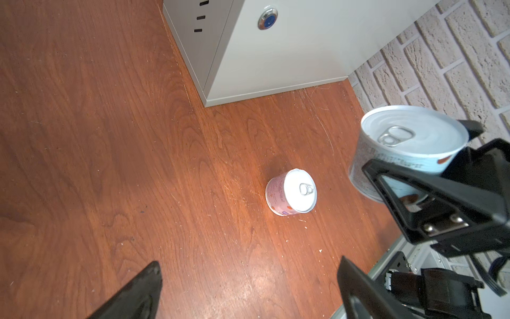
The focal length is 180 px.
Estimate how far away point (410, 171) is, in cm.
14.3
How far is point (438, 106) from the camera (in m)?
0.52
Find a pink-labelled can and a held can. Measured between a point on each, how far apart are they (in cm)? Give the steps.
Pink-labelled can: at (291, 192), depth ≈ 31.0 cm
Held can: at (408, 149), depth ≈ 14.5 cm
Gap in the image plane ≈ 8.0 cm
Depth gap = 31.0 − 14.5 = 16.5 cm
Straight-line distance = √(gap in the image plane² + depth gap²) = √(8.0² + 16.5²) = 18.3 cm
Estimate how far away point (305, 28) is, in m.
0.28
